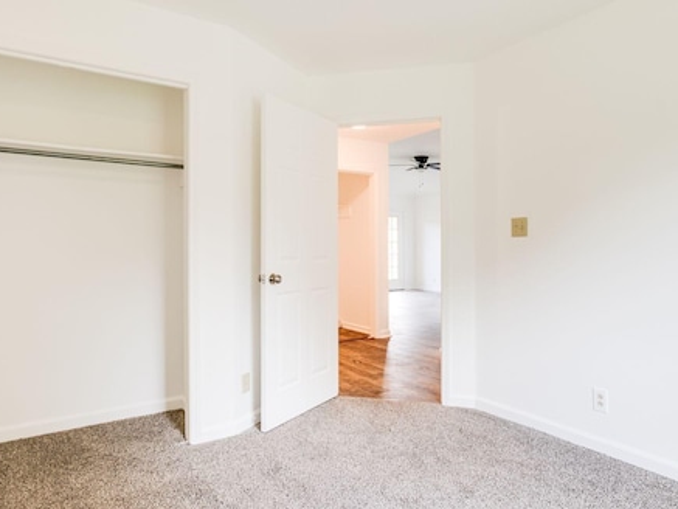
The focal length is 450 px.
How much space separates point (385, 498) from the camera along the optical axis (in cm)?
197

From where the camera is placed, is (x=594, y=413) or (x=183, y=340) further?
(x=183, y=340)

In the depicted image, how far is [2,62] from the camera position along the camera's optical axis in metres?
2.64

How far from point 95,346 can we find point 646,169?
330cm

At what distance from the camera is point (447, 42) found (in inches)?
106

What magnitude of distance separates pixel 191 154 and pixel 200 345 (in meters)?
1.07

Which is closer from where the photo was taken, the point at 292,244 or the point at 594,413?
the point at 594,413

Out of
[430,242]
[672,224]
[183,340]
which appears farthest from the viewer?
[430,242]

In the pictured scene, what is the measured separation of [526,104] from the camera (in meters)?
2.65

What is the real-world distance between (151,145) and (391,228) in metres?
8.39

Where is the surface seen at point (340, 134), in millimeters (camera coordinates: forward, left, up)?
(4956, -34, 1345)

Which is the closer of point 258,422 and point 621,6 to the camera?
point 621,6

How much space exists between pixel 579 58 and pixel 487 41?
561 millimetres

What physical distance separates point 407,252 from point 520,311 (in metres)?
8.65

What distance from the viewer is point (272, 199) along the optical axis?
2.73m

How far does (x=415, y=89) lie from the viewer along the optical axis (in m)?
3.09

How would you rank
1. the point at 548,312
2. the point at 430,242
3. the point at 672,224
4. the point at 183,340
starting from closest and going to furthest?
1. the point at 672,224
2. the point at 548,312
3. the point at 183,340
4. the point at 430,242

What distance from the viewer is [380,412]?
2.99m

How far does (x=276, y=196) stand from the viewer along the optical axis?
277 centimetres

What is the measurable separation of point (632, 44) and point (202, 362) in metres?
2.85

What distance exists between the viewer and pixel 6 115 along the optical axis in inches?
105

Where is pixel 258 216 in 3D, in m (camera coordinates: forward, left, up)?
(2.88, 0.50, 0.24)

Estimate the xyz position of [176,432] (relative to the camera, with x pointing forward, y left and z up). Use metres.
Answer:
(2.76, 0.95, -1.05)
